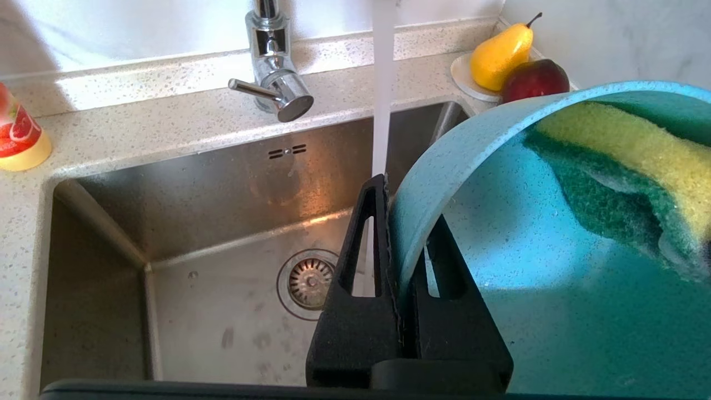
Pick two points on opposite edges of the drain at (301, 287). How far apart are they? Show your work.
Physical size ≈ 10.6 cm
Edge pixels: (293, 314), (314, 248)
Size in pixels = sqrt((314 - 293)^2 + (314 - 248)^2) = 69 px
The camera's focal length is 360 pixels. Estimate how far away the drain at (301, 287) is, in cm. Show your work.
Distance = focal length * physical size / size in pixels = 360 * 10.6 / 69 = 55.3 cm
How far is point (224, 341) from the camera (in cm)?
49.3
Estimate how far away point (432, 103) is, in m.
0.51
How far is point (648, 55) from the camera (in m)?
0.41
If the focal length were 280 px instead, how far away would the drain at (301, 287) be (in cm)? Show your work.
Distance = focal length * physical size / size in pixels = 280 * 10.6 / 69 = 43.0 cm
